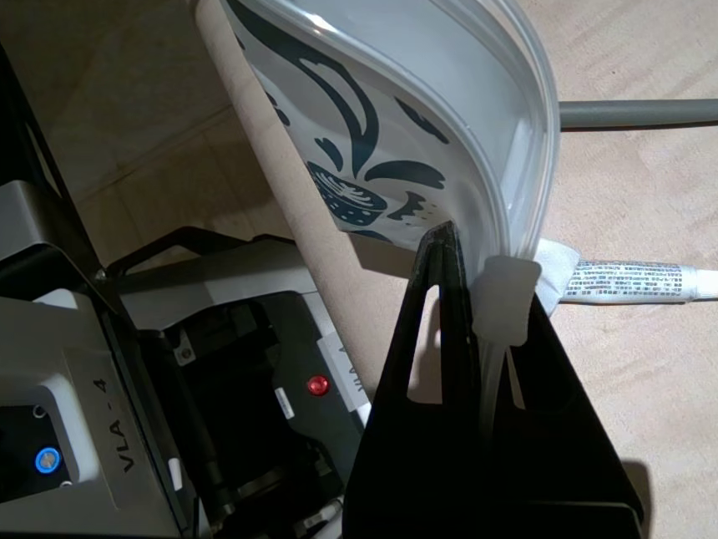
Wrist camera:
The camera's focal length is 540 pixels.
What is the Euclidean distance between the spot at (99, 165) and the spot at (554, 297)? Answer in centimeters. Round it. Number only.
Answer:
124
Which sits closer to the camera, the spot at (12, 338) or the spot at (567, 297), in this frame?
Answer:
spot at (567, 297)
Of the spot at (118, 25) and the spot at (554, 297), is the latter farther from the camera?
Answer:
No
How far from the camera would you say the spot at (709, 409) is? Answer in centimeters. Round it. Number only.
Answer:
17
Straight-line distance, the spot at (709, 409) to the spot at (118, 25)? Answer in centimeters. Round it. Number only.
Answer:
146
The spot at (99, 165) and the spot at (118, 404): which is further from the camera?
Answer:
spot at (99, 165)
